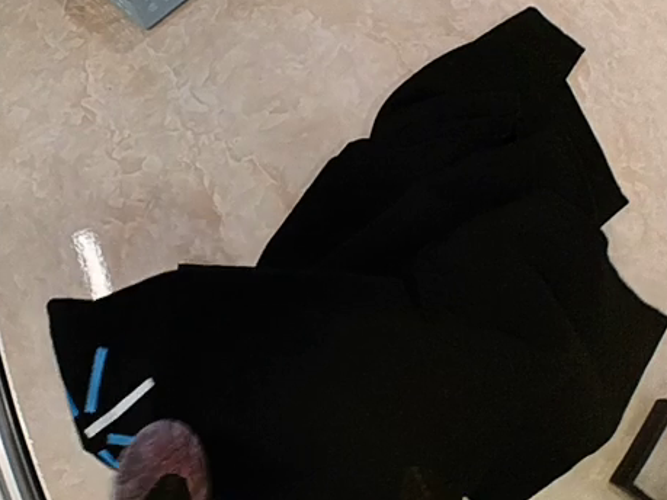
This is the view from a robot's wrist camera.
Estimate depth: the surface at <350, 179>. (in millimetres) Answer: I'd say 317 millimetres.
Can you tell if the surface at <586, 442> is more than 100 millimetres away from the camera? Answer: yep
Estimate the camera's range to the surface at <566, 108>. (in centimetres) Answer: Approximately 34.1 centimetres.
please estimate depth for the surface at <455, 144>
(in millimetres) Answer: Maybe 319 millimetres.
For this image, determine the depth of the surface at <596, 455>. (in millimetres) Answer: It's about 286 millimetres away.
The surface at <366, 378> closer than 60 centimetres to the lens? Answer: yep
